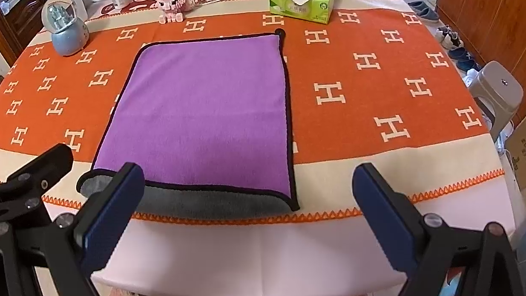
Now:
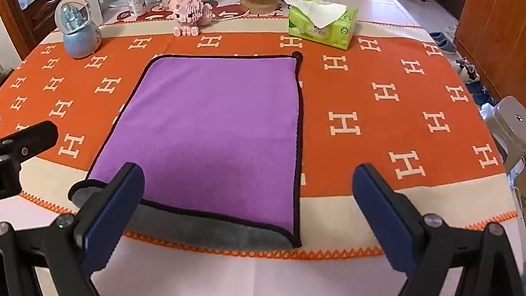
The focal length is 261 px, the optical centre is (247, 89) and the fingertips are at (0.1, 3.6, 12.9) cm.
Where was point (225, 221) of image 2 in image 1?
[227, 191]
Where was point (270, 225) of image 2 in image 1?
[269, 190]
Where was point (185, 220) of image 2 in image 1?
[190, 195]
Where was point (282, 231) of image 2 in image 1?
[281, 195]
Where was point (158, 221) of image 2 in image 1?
[164, 200]
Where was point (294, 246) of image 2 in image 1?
[293, 210]
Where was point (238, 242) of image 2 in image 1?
[241, 211]
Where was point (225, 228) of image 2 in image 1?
[227, 199]
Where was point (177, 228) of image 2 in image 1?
[183, 204]
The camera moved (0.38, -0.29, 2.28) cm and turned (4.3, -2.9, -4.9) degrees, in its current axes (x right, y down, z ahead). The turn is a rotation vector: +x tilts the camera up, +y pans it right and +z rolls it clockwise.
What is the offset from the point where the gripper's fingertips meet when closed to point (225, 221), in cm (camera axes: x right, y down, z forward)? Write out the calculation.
Same point in image 1: (227, 191)
Lens distortion: too large to triangulate
Depth ≈ 25.7 cm
Right of the camera ≈ -2.4 cm
Down from the camera ≈ 14.2 cm
From the fingertips = (right, down, depth) - fingertips = (-2.4, 14.2, 25.7) - (0.1, 3.6, 12.9) = (-2.5, 10.6, 12.8) cm
Would closing now pinch that exact spot? no
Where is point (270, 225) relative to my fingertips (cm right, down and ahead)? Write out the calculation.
Same point in image 1: (269, 190)
Lens distortion: too large to triangulate
Depth ≈ 25.1 cm
Right of the camera ≈ 2.4 cm
Down from the camera ≈ 14.4 cm
From the fingertips = (right, down, depth) - fingertips = (2.4, 14.4, 25.1) - (0.1, 3.6, 12.9) = (2.3, 10.8, 12.2) cm
Would closing now pinch that exact spot? no
